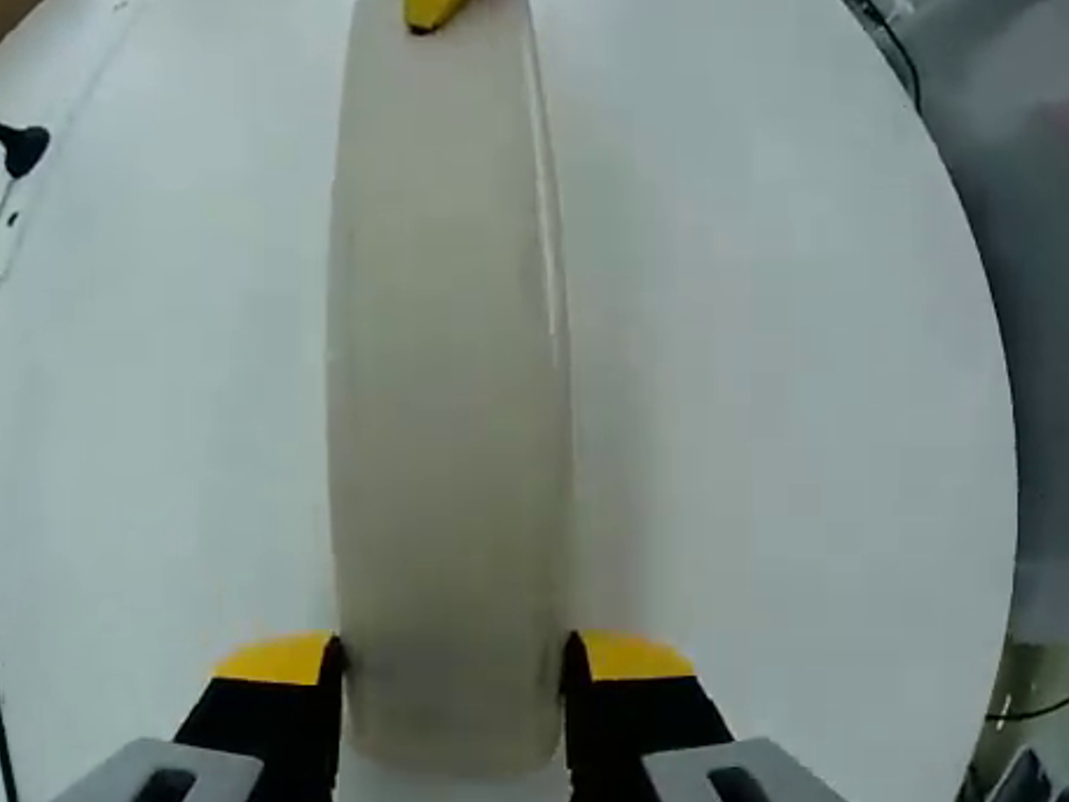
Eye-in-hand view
Is the long cream cutlery case near column 445, row 361's width bigger than 4 centimetres? Return a boolean.
True

Work out how far the long cream cutlery case near column 445, row 361 is from the camera's viewpoint. (Unit: centimetres) Number only.
10.6

Based on this photo, what's the distance between the long cream cutlery case near column 445, row 361 and the white table near column 791, row 361? (Unit: centimetres) Number only.
13.8

